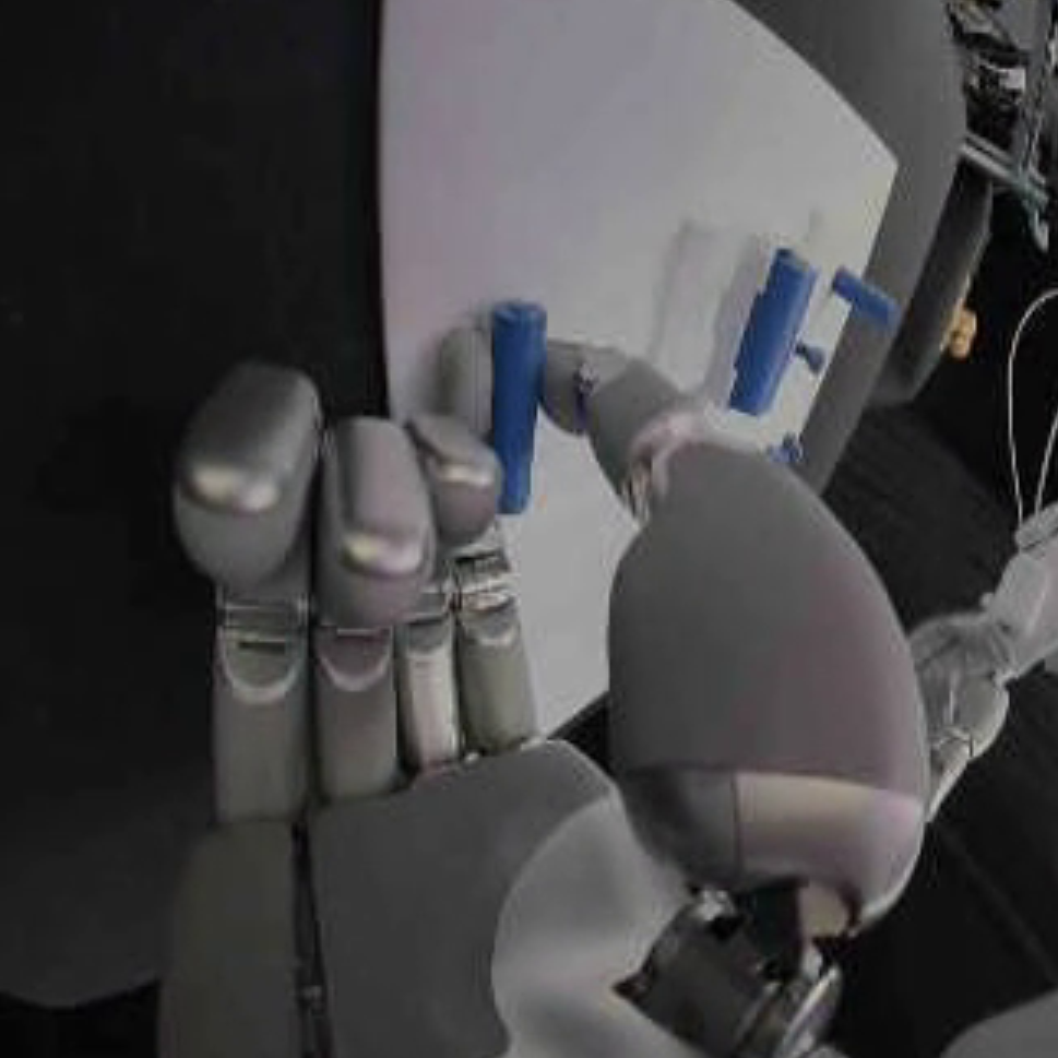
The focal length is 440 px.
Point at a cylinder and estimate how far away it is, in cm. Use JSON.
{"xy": [768, 329], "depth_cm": 16.6}
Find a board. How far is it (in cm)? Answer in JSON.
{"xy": [614, 73], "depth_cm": 9.8}
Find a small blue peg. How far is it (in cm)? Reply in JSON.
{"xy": [519, 397], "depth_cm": 11.9}
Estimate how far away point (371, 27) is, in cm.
6.6
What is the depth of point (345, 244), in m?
0.088
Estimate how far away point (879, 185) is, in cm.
23.3
